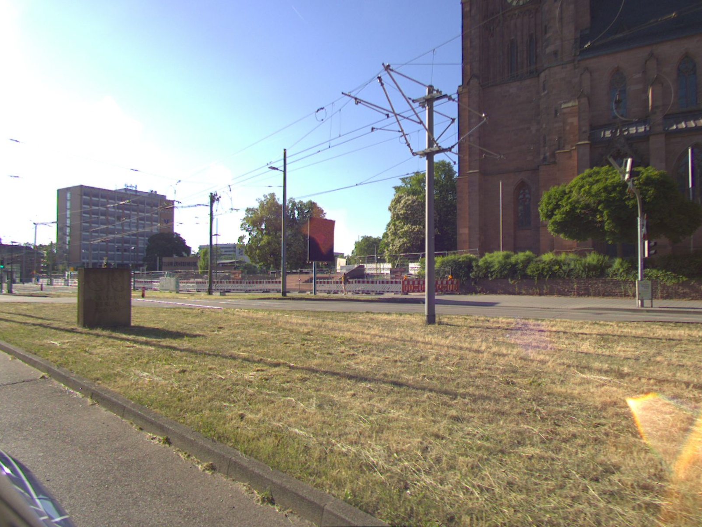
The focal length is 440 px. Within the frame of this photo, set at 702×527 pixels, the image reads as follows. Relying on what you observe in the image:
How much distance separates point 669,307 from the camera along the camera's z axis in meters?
19.3

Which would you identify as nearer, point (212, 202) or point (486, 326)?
point (486, 326)

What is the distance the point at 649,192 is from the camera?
72.1ft

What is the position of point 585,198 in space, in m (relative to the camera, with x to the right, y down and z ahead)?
(13.29, -3.55, 24.17)

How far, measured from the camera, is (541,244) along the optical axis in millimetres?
40350

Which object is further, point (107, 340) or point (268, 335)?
point (268, 335)

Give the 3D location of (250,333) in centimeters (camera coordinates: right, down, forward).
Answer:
(-276, 187, 1227)

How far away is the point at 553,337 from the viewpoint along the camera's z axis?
34.3ft

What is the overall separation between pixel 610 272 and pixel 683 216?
490 centimetres

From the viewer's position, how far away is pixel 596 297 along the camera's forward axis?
25.7m

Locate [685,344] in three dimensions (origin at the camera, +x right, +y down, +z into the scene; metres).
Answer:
(6.96, 1.63, 8.79)

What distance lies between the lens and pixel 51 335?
11.5m

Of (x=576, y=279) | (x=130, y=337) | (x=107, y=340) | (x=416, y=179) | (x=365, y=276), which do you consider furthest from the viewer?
(x=416, y=179)

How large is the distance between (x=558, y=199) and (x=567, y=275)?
4.75 metres

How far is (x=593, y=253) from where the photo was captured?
33.1 m

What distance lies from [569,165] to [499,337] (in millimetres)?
31011

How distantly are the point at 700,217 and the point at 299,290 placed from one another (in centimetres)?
3430

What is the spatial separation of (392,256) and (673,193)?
144 ft

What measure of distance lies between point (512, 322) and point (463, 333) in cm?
343

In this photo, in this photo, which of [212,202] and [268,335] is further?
[212,202]

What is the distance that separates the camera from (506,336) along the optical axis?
35.2 feet

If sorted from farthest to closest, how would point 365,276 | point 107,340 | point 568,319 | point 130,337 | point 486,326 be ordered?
point 365,276 → point 568,319 → point 486,326 → point 130,337 → point 107,340

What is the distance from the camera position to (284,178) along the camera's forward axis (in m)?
30.2
